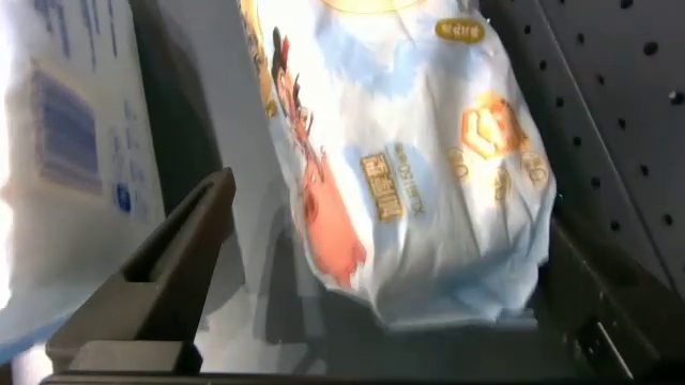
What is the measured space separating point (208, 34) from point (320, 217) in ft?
0.562

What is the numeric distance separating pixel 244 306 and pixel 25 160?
0.112 metres

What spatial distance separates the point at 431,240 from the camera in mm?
88

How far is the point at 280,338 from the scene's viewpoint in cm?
17.0

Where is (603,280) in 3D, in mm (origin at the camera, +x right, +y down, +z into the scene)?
(59, 20, 78)

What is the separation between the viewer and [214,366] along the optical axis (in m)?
0.160

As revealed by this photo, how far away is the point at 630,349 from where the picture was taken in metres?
0.069

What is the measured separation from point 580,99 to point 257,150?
0.597ft

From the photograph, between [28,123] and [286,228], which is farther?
[286,228]

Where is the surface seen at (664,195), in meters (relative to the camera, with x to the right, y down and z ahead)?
(0.155, 0.001, 0.167)

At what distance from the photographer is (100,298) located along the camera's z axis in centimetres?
7.4

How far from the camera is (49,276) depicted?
3.25 inches

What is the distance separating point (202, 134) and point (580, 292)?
181mm

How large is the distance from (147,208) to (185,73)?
9.9 centimetres

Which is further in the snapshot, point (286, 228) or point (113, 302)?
point (286, 228)

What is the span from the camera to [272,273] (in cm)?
17.8

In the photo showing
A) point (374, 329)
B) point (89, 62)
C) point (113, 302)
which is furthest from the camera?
point (374, 329)

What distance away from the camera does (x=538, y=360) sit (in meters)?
0.197

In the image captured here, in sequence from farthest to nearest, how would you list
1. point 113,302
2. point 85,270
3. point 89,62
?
point 89,62, point 85,270, point 113,302

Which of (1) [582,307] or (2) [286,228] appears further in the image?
(2) [286,228]

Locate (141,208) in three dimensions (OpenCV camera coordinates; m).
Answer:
(-0.076, 0.006, 0.135)

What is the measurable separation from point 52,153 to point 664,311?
0.145 metres

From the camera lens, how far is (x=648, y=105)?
0.167 m
